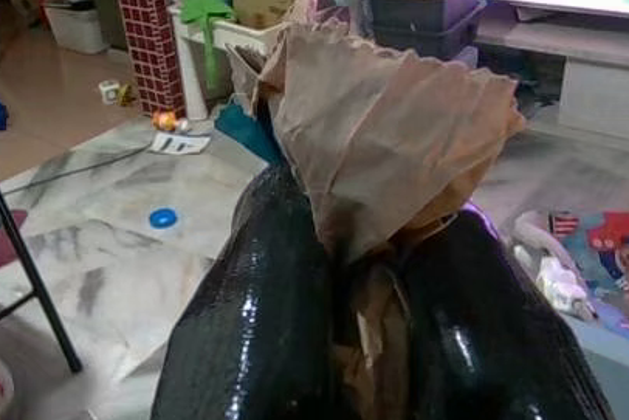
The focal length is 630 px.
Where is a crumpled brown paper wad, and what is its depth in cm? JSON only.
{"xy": [386, 132], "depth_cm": 6.8}
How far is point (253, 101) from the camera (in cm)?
9.0
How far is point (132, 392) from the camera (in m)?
1.164
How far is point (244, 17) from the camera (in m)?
1.896
